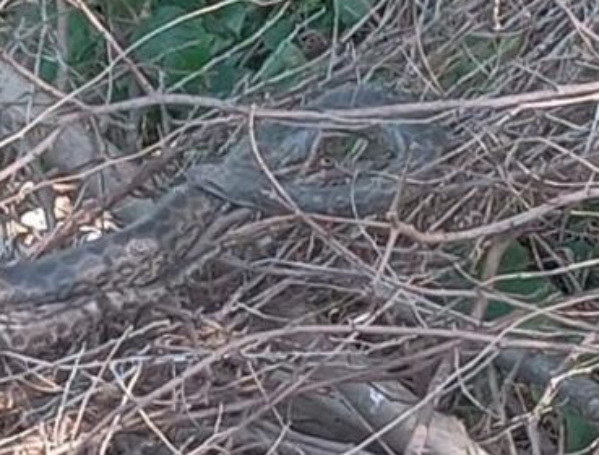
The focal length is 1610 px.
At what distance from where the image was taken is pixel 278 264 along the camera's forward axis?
253 centimetres

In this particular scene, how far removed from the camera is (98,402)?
90.8 inches

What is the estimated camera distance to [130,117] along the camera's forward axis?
10.0 feet

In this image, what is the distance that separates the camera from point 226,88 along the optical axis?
11.5 feet

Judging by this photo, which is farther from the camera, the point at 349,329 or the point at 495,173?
the point at 495,173

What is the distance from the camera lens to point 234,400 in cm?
233

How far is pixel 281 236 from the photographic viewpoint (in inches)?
103

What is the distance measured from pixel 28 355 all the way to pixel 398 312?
567mm

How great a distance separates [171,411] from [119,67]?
103 centimetres

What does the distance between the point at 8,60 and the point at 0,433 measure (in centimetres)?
64

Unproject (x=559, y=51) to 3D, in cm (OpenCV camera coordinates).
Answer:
(44, -30, 278)

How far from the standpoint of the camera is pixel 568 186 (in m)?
2.44

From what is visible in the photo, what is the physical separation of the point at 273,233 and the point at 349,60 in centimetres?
63

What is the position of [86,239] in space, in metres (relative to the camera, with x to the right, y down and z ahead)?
(-0.36, 0.02, 2.69)

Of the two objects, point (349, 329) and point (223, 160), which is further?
point (223, 160)

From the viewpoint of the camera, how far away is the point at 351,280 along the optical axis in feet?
8.08

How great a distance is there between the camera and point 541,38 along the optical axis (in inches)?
114

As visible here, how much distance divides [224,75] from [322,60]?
459mm

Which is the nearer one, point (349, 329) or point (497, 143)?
point (349, 329)

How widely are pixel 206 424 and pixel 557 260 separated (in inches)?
34.0

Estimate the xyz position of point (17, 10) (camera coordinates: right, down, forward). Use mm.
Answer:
(-627, -481, 3577)
